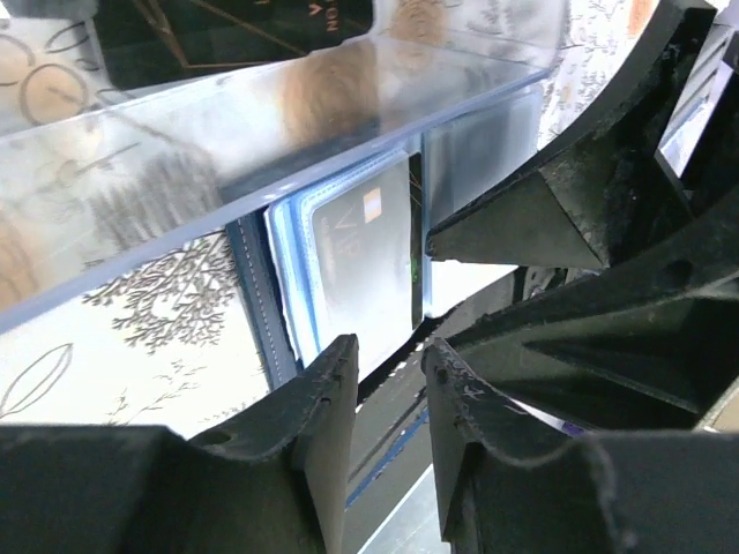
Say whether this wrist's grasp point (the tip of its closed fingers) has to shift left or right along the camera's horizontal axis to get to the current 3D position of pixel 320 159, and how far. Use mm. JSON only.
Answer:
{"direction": "left", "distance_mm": 22}

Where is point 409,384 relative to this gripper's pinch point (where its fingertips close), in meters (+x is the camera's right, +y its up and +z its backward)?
(0.016, -0.039, -0.122)

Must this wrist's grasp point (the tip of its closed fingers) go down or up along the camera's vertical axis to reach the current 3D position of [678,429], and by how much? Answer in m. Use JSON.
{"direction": "down", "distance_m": 0.024}

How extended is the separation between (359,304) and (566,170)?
0.297 ft

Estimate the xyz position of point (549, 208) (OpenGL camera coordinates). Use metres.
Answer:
(0.068, 0.026, -0.184)

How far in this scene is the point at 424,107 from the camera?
18.9cm

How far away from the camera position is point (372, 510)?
29.5 cm

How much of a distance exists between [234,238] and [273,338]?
4.4 centimetres

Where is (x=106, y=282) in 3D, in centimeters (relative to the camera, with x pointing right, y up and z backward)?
(-6.5, -0.1, -12.6)

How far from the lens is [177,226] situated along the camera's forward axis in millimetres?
135

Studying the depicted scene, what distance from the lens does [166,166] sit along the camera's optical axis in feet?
0.415

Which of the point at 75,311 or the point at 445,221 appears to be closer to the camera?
the point at 75,311

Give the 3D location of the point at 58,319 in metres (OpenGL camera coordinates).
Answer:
(-0.074, -0.010, -0.121)

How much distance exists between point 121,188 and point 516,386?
0.123 m

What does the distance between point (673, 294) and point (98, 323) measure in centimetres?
14.1

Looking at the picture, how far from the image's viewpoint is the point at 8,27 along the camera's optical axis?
9.4 centimetres

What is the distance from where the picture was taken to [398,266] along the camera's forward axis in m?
0.201

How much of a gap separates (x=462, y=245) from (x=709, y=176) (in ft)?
0.286

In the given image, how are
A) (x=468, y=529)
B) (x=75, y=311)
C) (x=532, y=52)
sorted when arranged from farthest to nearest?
(x=532, y=52), (x=75, y=311), (x=468, y=529)

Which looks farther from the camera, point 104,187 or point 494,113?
point 494,113

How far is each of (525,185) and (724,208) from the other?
0.078 meters

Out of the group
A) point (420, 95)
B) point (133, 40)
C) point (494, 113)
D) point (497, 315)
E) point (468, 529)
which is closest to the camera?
point (468, 529)

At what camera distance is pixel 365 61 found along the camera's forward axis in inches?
6.27

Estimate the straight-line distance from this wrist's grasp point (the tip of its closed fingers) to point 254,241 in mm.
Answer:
52

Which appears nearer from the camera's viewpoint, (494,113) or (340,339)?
(340,339)

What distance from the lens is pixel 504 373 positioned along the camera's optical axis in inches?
5.92

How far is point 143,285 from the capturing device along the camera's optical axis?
0.440 ft
